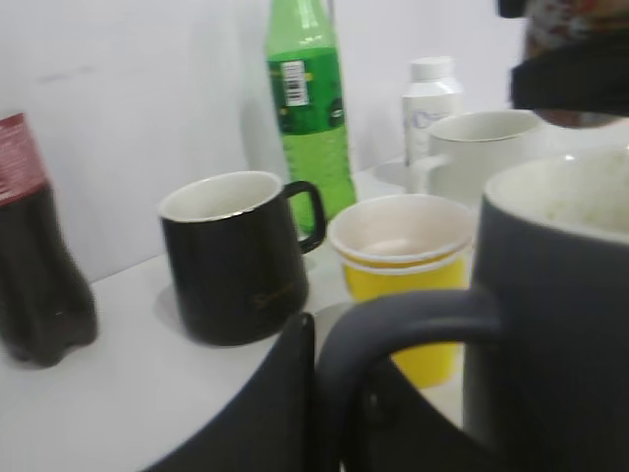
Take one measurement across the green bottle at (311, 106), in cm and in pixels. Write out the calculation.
Actual span ≈ 5.5 cm
Opposite edges: (276, 111), (342, 103)
Apparent span = √((342 − 276)² + (111 − 103)²) = 66 px
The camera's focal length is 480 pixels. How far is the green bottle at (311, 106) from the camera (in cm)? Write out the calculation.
Depth = focal length × actual span ÷ apparent span = 480 × 5.5 ÷ 66 = 40.0 cm
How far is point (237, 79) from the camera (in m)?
0.458
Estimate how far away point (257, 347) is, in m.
0.302
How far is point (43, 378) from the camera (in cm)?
30.9
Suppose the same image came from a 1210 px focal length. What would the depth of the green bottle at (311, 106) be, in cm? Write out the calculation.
Depth = focal length × actual span ÷ apparent span = 1210 × 5.5 ÷ 66 = 100.8 cm
